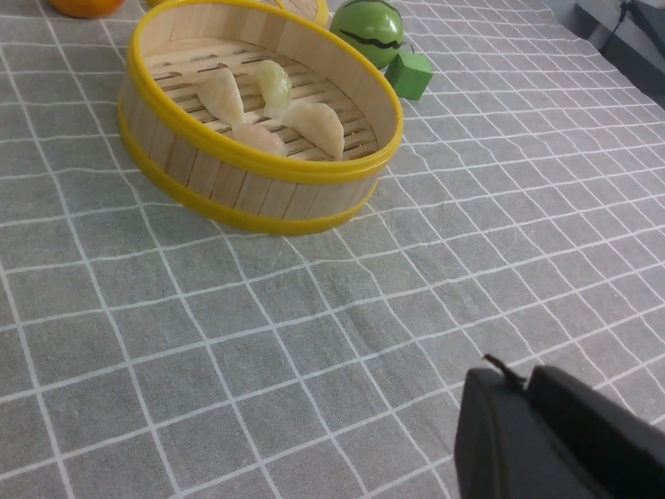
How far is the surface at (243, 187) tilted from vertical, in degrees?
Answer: 0
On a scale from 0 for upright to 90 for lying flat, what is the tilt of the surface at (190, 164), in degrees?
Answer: 0
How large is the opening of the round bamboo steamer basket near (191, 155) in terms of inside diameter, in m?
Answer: 0.20
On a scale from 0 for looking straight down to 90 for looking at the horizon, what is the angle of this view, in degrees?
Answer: 49
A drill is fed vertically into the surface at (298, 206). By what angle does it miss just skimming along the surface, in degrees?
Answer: 1
